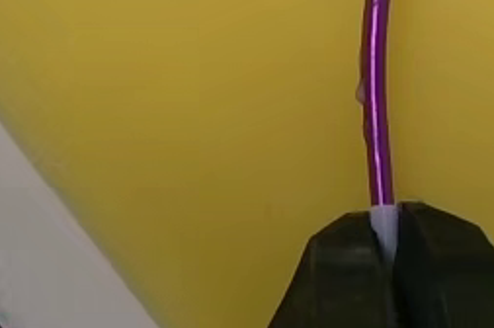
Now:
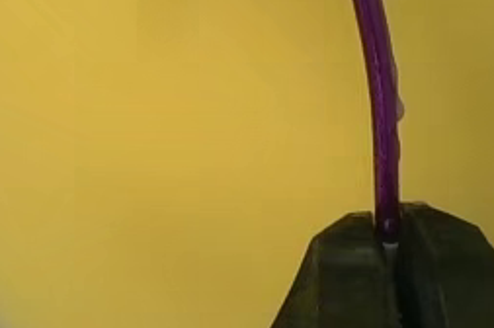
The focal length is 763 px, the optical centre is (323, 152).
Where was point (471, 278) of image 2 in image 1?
on the gripper
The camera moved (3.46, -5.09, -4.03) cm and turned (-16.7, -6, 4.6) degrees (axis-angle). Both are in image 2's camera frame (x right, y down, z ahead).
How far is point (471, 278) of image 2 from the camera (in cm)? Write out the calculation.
Match in image 1: it moves with the camera, so can't triangulate
Depth by eye ≈ 7.5 cm
